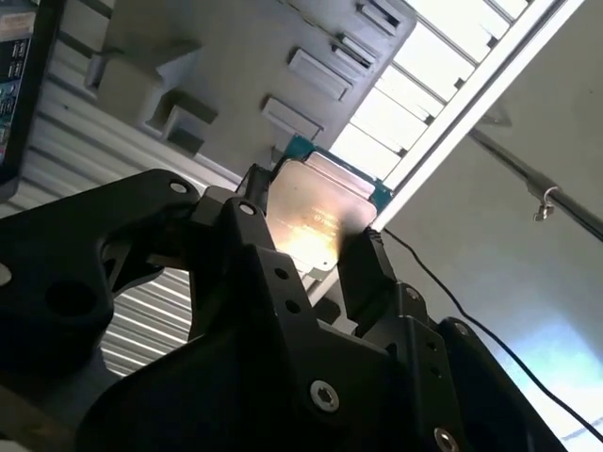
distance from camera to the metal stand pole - 49 cm
